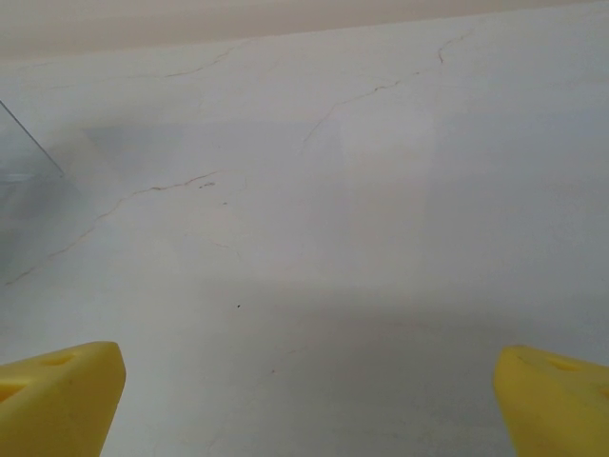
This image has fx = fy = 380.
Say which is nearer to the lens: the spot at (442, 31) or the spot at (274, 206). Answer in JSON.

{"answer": "spot at (274, 206)"}

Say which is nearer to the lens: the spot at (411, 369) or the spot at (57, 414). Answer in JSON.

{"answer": "spot at (57, 414)"}

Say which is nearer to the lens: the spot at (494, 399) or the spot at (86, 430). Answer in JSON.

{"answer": "spot at (86, 430)"}

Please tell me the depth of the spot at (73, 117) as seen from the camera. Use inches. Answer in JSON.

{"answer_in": 14.0}

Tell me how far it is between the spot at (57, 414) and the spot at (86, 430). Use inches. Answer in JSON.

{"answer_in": 0.5}

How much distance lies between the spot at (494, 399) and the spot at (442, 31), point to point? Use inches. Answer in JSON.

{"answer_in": 12.4}

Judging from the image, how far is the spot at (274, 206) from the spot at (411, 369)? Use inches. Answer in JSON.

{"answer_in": 4.9}

